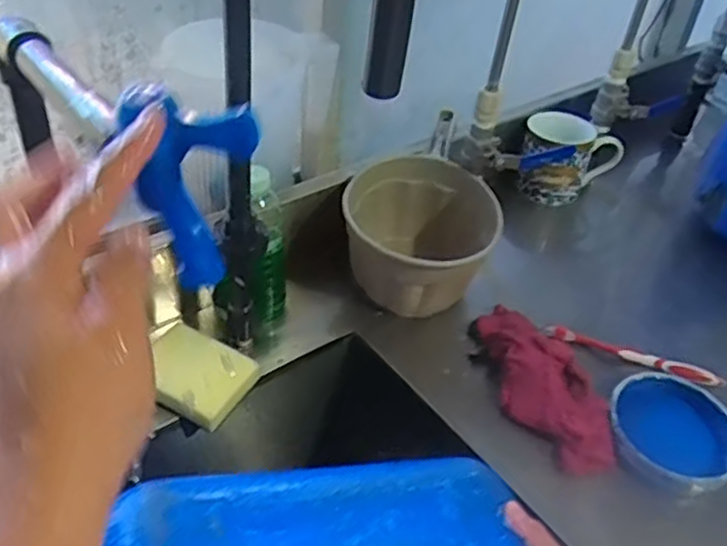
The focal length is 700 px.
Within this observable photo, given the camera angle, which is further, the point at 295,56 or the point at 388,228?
the point at 388,228

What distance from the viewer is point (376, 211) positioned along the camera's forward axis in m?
0.83

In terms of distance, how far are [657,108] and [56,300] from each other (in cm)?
107.8

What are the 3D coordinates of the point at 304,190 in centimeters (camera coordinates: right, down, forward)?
(-6.9, -9.6, 81.8)

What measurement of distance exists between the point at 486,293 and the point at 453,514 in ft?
1.15

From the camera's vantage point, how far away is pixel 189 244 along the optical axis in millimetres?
310

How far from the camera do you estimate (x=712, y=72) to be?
1.05 meters

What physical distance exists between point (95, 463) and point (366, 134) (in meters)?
0.74

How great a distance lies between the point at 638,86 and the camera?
135.9cm

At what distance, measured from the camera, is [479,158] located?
775 mm

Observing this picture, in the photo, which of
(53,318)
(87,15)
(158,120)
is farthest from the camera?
(87,15)

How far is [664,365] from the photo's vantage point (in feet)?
2.43

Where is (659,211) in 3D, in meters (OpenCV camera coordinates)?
(0.508, -0.107, 1.208)

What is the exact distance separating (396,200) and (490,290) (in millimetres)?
154

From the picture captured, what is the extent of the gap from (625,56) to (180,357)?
0.65 metres

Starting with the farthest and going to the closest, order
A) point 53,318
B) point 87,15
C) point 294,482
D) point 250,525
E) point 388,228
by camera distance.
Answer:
1. point 388,228
2. point 87,15
3. point 294,482
4. point 250,525
5. point 53,318

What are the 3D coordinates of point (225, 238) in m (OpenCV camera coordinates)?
(-0.122, -0.031, 0.622)

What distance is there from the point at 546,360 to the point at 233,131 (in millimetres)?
501

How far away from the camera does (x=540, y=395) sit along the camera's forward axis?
673 mm

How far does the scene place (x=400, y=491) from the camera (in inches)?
21.18

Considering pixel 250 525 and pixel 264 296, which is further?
pixel 264 296

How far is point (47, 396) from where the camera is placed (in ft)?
0.75
